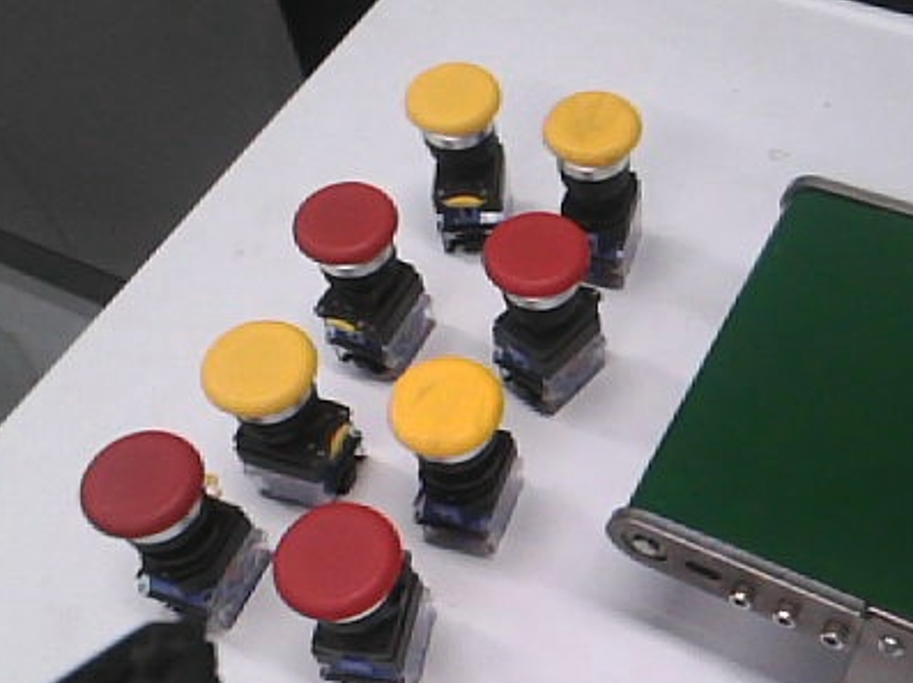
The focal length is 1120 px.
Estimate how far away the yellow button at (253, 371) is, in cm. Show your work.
True span ≈ 3.7 cm
Opposite edges: (201, 371), (313, 371)
Span in pixels = 313 - 201 = 112 px
Distance from the camera = focal length × true span / span in pixels = 1120 × 3.7 / 112 = 37.0 cm
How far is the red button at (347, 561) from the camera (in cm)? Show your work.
True span ≈ 3.8 cm
Opposite edges: (274, 561), (403, 561)
Span in pixels = 403 - 274 = 129 px
Distance from the camera = focal length × true span / span in pixels = 1120 × 3.8 / 129 = 33.0 cm
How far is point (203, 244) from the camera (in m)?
0.51
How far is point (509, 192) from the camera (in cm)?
49.6
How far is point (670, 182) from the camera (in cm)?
51.0
